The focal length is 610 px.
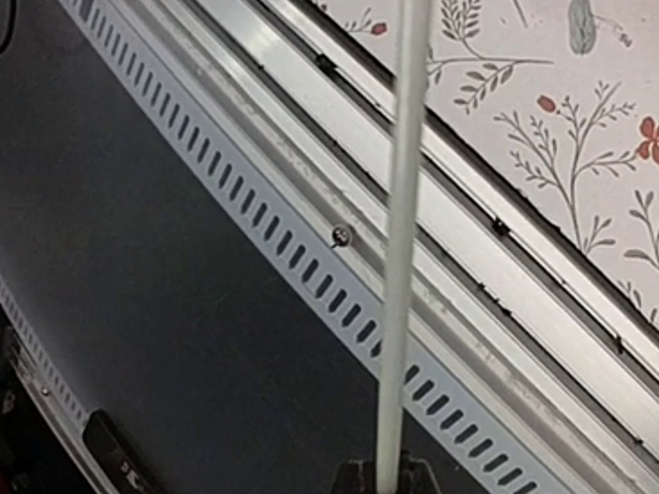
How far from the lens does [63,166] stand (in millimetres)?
470

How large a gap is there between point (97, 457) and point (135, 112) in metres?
0.36

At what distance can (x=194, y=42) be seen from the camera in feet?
1.13

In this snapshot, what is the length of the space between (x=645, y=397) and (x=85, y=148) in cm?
40.8

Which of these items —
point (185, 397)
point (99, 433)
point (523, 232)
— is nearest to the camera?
point (523, 232)

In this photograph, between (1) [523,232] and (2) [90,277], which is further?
(2) [90,277]

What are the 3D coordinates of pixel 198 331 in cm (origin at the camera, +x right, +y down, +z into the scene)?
(-8.9, 5.8, 41.2)

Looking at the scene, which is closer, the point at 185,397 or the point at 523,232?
the point at 523,232

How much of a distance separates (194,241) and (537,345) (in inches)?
8.71

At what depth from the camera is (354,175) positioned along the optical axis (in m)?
0.30

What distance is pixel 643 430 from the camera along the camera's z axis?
247 millimetres

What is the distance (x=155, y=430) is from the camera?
49.2 centimetres

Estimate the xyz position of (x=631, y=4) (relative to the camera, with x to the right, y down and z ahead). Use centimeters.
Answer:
(11.7, -9.2, 20.4)

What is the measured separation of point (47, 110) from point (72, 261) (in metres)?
0.13

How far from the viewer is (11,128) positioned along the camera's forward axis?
518 millimetres

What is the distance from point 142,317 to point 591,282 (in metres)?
0.33

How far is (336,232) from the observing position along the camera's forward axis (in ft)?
1.02

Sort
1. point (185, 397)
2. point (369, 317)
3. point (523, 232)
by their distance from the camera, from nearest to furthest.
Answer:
point (523, 232), point (369, 317), point (185, 397)

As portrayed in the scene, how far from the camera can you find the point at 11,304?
617 millimetres

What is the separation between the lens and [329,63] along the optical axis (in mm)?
297

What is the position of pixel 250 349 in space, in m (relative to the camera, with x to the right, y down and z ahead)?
(-0.050, 0.065, 0.384)

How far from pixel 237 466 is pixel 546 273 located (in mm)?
282

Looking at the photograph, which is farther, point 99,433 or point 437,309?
point 99,433
